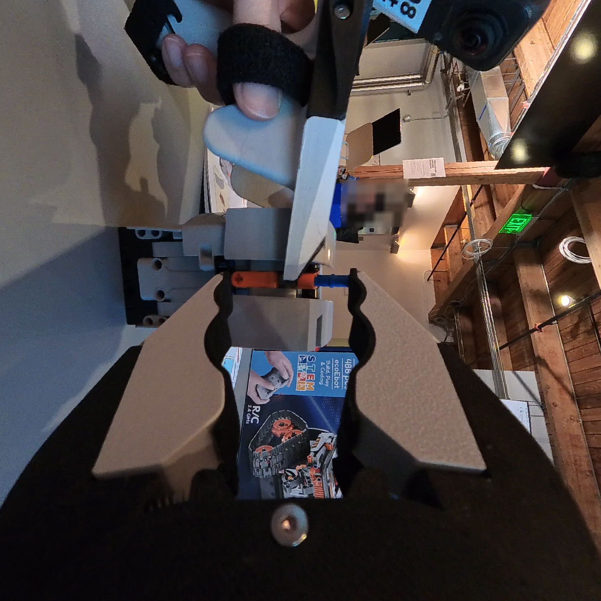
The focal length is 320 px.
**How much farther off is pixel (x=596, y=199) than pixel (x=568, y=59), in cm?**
75.8 centimetres.

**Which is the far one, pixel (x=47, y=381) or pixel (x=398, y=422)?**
Pixel (x=47, y=381).

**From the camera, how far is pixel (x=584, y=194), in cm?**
324.9 centimetres.

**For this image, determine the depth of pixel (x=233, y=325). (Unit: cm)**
14.5 centimetres.

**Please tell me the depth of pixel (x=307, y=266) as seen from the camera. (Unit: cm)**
14.4 centimetres.

